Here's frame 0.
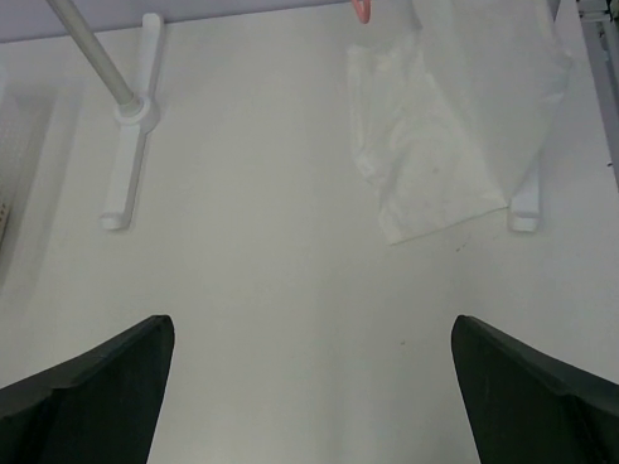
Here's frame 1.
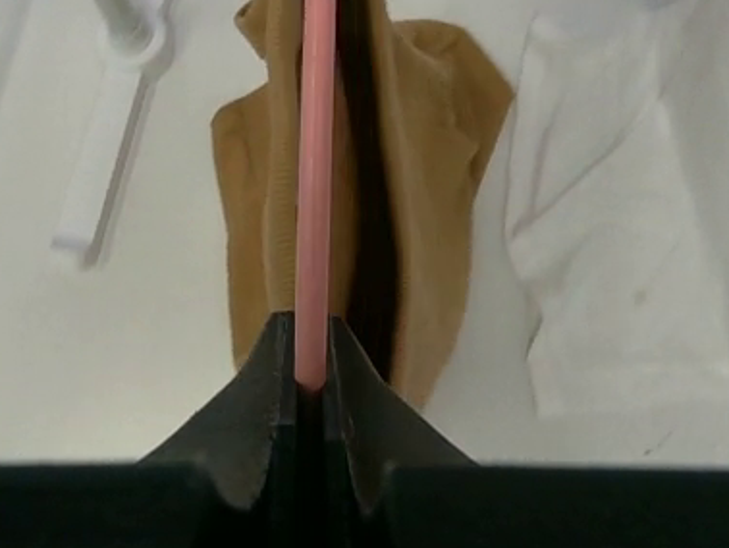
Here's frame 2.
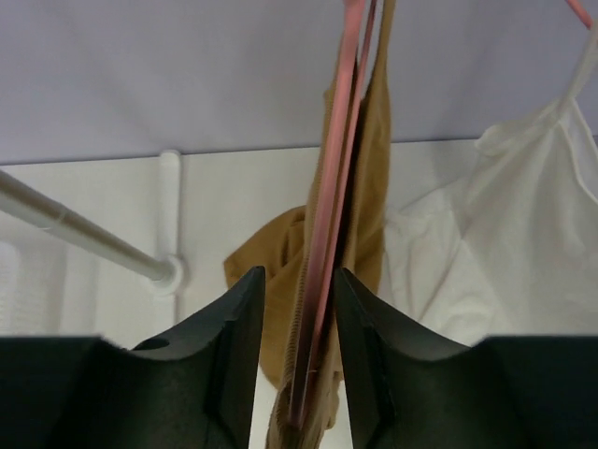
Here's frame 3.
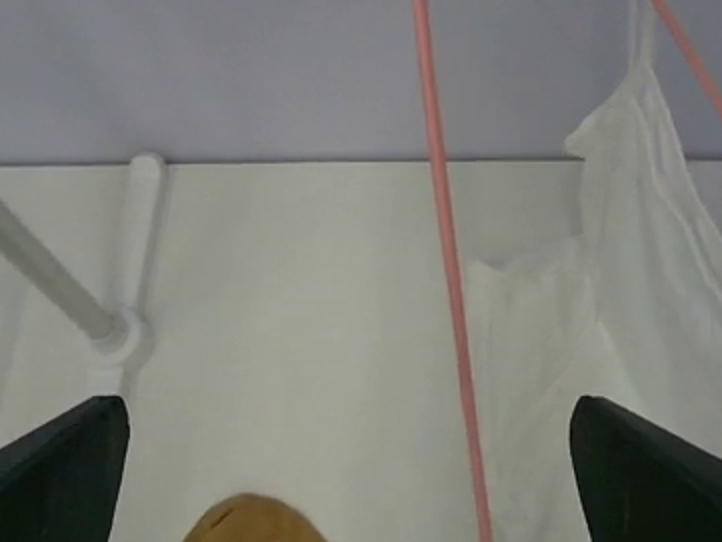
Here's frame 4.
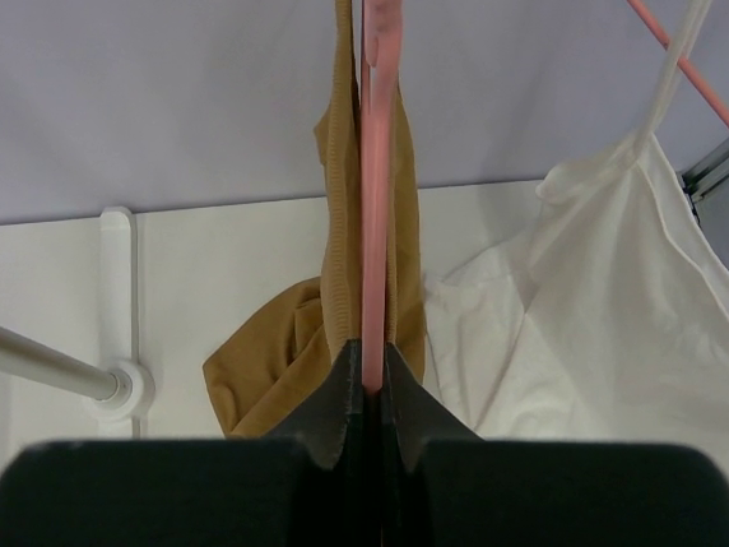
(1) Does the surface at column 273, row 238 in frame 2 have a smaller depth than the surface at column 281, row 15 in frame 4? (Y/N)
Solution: N
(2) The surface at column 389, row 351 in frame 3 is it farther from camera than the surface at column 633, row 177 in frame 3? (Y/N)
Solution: Y
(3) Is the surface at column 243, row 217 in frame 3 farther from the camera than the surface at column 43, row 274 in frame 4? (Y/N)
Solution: Y
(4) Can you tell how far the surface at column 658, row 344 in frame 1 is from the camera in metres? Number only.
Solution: 0.531
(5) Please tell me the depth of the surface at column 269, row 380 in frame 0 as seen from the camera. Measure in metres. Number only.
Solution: 0.516
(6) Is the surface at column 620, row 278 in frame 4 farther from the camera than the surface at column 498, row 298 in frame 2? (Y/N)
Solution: N
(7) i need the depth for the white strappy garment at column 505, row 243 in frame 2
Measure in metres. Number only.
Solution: 0.403
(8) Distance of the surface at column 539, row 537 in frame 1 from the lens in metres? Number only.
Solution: 0.033
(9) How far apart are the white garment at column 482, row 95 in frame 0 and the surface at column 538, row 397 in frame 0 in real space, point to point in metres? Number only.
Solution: 0.495
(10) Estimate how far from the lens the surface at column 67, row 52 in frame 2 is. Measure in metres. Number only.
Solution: 0.362
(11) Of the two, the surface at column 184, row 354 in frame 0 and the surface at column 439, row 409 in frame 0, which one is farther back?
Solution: surface at column 184, row 354 in frame 0
